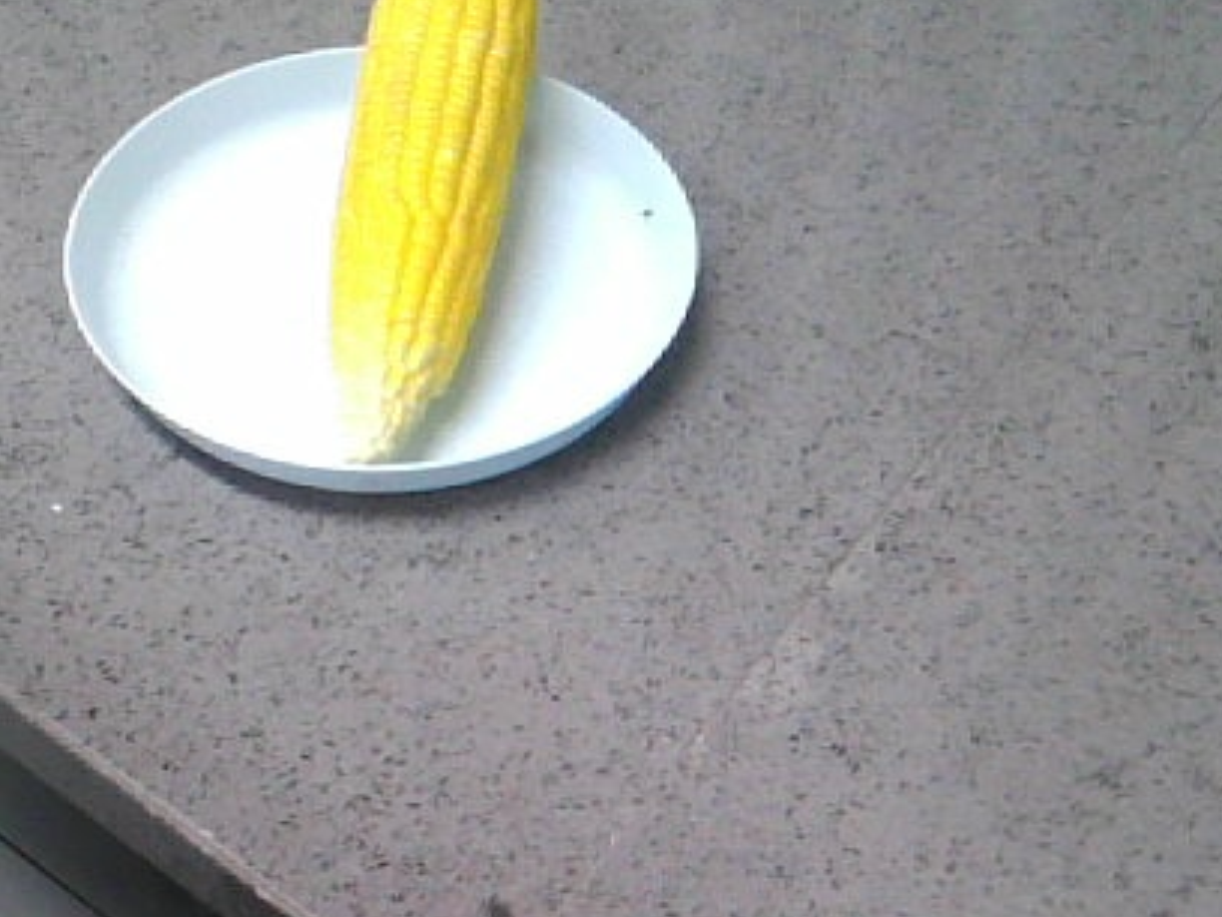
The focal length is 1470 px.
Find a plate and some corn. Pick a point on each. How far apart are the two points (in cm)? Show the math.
Plate: pixel (208, 214), depth ≈ 46.8 cm
Corn: pixel (453, 43), depth ≈ 43.3 cm
Gap across the image ≈ 8.7 cm
Depth gap = 46.8 - 43.3 = 3.5 cm
Total distance = sqrt(gap across the image^2 + depth gap^2) = sqrt(8.7^2 + 3.5^2) = 9.4 cm
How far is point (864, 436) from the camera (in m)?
0.42
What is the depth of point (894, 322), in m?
0.45
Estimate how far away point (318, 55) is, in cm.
48.3
